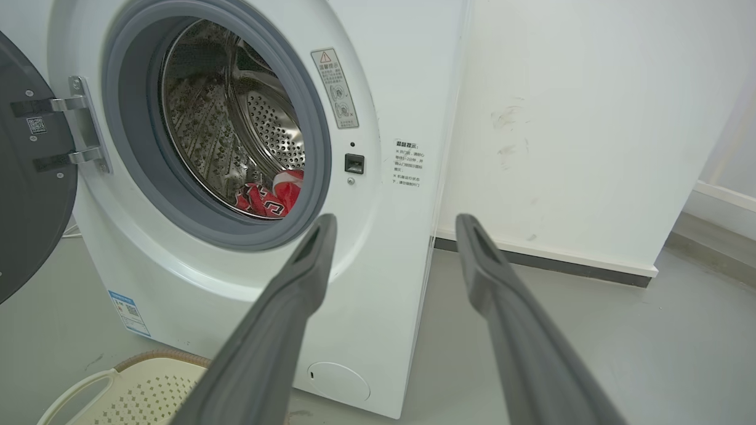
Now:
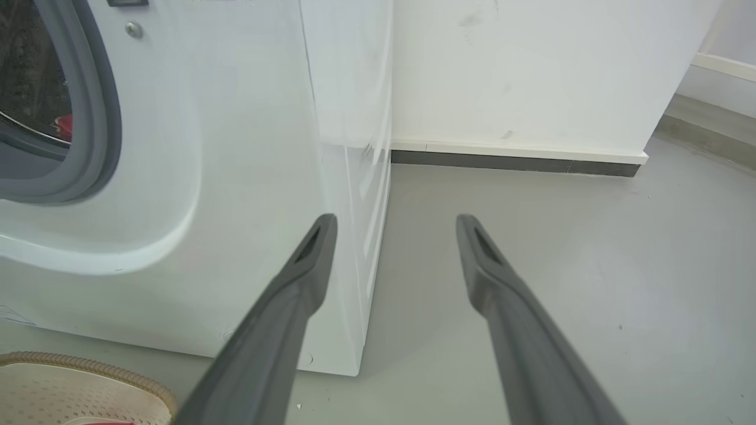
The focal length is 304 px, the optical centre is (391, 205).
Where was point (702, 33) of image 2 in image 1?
[694, 177]
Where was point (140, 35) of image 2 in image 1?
[352, 183]
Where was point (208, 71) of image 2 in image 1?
[387, 206]
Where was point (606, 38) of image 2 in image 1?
[614, 174]
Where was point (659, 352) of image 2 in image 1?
out of view
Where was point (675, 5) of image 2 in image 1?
[669, 155]
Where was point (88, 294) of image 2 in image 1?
[227, 314]
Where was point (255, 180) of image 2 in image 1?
[387, 257]
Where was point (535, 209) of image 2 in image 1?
[554, 305]
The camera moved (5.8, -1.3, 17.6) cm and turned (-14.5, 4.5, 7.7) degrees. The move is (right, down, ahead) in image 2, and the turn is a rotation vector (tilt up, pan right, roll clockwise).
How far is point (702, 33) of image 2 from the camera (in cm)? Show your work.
Same point in image 1: (694, 177)
Lens distortion: too large to triangulate
Estimated depth ≈ 60.4 cm
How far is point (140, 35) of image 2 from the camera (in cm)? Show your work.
Same point in image 1: (352, 183)
Lens distortion: too large to triangulate
Estimated depth ≈ 16.3 cm
